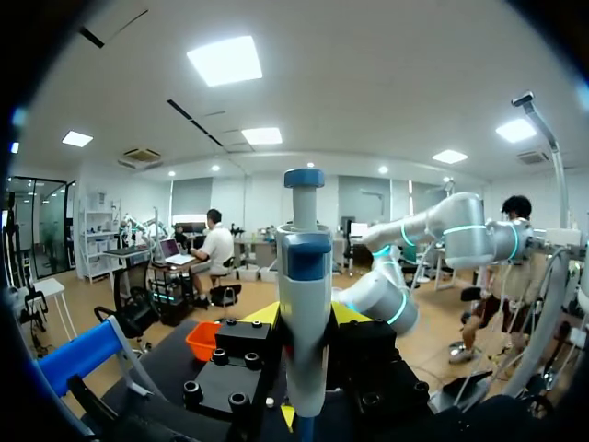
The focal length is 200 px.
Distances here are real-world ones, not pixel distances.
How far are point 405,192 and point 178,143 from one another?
6.084m

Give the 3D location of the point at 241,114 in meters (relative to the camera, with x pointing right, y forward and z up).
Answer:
(-0.830, 2.211, 1.555)

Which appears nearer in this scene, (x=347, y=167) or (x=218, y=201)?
(x=347, y=167)

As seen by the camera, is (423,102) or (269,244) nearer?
(423,102)

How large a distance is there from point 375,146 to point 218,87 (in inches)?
114.85

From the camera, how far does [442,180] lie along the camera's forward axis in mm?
4795

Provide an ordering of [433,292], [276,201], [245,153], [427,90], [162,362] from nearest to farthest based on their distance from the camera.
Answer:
[162,362], [427,90], [433,292], [245,153], [276,201]

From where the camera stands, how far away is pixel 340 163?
166.44 inches

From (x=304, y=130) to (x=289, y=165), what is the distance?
1.718 m

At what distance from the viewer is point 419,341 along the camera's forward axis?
158.2 cm

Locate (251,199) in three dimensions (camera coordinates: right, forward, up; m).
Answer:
(-1.438, 5.296, 0.856)

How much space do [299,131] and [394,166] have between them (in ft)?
8.253

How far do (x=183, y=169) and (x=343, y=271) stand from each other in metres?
4.805

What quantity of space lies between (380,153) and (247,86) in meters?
2.996

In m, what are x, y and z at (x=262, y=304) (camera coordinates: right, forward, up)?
(-0.596, 2.698, -1.096)

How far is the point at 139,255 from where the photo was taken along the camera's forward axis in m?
2.301

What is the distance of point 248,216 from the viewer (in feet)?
17.383

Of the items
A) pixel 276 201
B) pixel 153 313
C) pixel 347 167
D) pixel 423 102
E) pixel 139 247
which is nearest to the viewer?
pixel 153 313

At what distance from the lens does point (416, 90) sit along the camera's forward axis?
144.0 centimetres

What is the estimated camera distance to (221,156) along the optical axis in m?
3.653

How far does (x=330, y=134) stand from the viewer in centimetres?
297.7

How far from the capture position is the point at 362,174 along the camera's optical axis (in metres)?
5.199

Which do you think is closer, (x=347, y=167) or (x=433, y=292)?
(x=433, y=292)
